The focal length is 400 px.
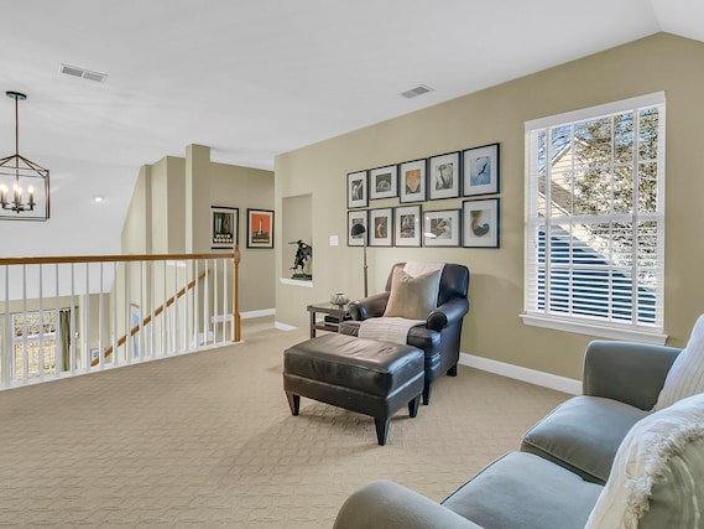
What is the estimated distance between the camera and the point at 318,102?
3977mm

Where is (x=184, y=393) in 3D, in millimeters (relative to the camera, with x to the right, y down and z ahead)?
(-1299, 1004, 3204)

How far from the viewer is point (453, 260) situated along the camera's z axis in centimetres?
389

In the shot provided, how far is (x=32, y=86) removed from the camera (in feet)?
12.1

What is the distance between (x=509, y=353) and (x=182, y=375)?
2870 mm

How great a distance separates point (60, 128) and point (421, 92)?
4280 millimetres

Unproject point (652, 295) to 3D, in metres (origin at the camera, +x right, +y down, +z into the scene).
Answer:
(2.08, 0.21, 2.71)

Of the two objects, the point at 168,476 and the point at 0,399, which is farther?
the point at 0,399

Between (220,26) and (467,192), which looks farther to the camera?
(467,192)

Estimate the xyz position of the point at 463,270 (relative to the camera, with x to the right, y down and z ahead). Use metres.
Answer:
(0.99, 0.05, 3.55)

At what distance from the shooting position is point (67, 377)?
3.54 meters

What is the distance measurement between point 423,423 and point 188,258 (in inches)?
121

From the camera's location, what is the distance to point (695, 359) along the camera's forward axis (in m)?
1.42

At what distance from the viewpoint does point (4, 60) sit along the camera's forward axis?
3169 millimetres

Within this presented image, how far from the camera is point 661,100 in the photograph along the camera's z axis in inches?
103

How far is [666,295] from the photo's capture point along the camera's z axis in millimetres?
2620

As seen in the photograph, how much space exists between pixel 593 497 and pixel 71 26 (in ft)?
12.0

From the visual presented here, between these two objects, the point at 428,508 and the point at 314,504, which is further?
the point at 314,504

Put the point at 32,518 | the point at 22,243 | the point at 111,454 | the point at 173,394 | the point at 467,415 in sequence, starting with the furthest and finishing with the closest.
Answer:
1. the point at 22,243
2. the point at 173,394
3. the point at 467,415
4. the point at 111,454
5. the point at 32,518

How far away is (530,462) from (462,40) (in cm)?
263

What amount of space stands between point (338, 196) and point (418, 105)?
1562 millimetres

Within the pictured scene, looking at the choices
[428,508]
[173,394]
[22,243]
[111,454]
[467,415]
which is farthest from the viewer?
[22,243]

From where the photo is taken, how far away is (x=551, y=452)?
1.35m
